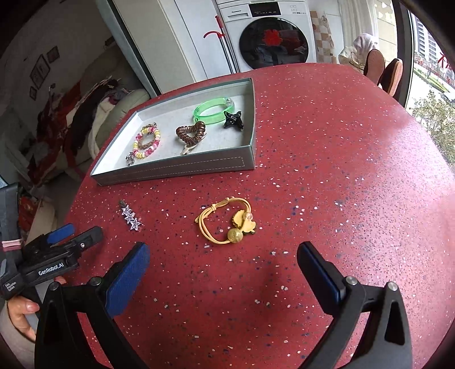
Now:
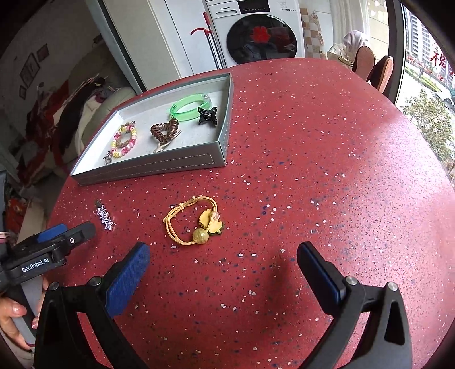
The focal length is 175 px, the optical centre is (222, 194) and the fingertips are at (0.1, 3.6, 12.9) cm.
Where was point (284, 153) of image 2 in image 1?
[308, 158]
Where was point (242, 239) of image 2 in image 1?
[274, 238]
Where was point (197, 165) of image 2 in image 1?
[227, 167]
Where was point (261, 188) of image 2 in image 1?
[290, 190]
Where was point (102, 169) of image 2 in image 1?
[125, 170]
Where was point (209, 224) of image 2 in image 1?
[243, 224]
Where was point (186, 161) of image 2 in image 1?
[216, 163]
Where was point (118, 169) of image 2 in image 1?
[142, 170]
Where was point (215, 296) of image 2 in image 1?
[249, 292]
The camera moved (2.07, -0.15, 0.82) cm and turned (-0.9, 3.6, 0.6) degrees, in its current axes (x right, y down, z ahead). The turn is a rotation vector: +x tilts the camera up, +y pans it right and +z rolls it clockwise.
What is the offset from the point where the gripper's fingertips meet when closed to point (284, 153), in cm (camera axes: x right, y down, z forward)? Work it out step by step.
Match in image 1: (308, 158)
Lens distortion: too large to triangulate
Depth by eye ≈ 18.1 cm
Right of the camera ≈ 6.8 cm
Down from the camera ≈ -4.5 cm
Offset = (right, down, depth) - fingertips = (6.8, -4.5, 18.1) - (0.1, 3.6, 12.9) = (6.7, -8.1, 5.2) cm
Would closing now pinch that exact spot? no
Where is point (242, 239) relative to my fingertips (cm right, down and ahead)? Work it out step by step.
Match in image 1: (274, 238)
Lens distortion: too large to triangulate
Depth by eye ≈ 14.3 cm
Right of the camera = (x - centre x) × depth / focal length = (242 - 222) × 14.3 / 175 = 1.6 cm
Down from the camera = (y - centre y) × depth / focal length = (239 - 194) × 14.3 / 175 = 3.7 cm
Offset = (right, down, depth) - fingertips = (1.6, 3.7, 14.3) - (0.1, 3.6, 12.9) = (1.5, 0.1, 1.4) cm
Would closing now pinch that exact spot? maybe
